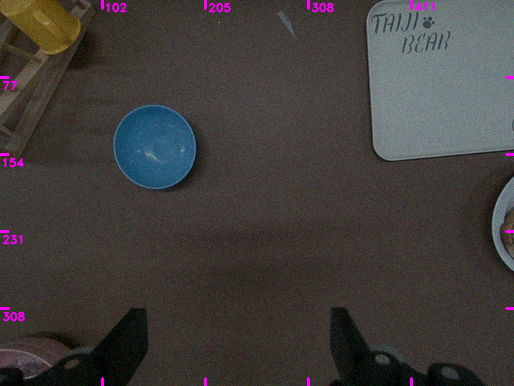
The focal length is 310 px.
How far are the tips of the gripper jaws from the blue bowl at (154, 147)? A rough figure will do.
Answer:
The separation between the fingertips and the blue bowl at (154, 147) measures 437 millimeters.
